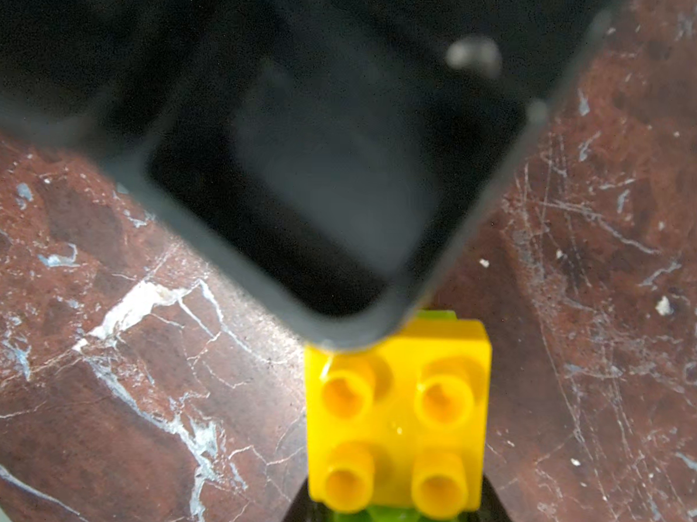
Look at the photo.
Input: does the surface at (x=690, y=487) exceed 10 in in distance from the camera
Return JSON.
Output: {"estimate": false}
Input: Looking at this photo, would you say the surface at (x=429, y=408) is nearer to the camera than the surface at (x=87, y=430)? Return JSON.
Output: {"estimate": true}
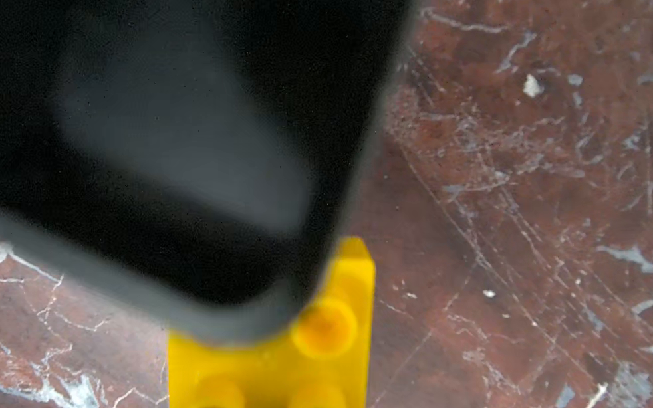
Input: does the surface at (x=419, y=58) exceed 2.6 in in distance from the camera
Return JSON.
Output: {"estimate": true}
